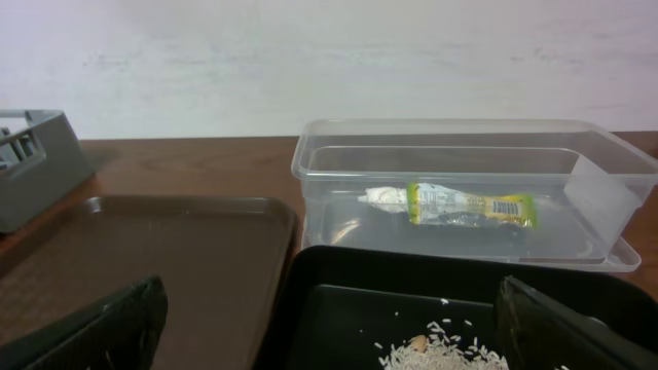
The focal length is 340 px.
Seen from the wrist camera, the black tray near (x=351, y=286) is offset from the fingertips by 2.2 cm right.
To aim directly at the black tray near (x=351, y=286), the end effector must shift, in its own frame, down.
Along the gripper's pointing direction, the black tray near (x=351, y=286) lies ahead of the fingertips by 16.8 cm.
